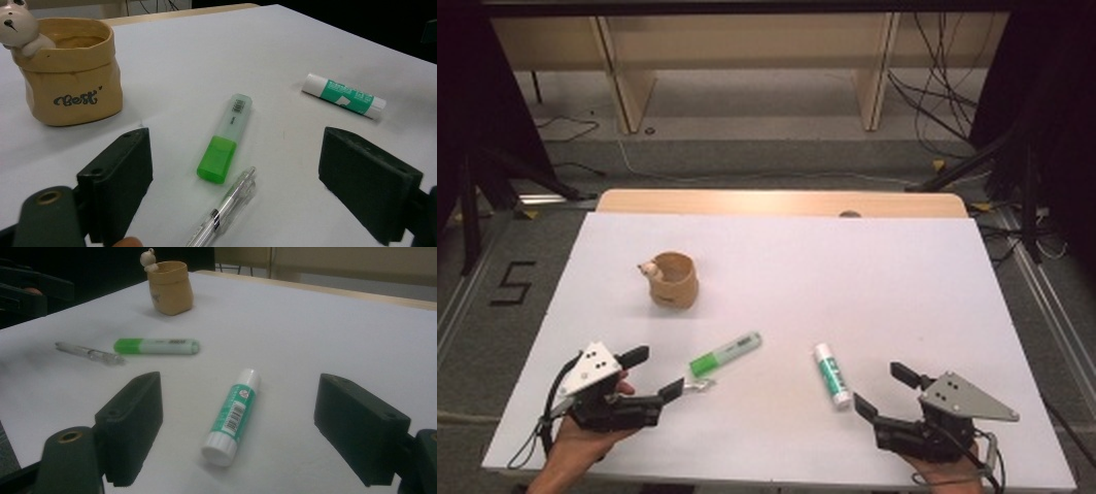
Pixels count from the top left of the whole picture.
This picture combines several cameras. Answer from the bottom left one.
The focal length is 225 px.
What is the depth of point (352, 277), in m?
1.532
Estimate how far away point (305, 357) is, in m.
0.281
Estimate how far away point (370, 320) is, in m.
0.341
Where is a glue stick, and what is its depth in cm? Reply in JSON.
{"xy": [233, 416], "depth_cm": 18.4}
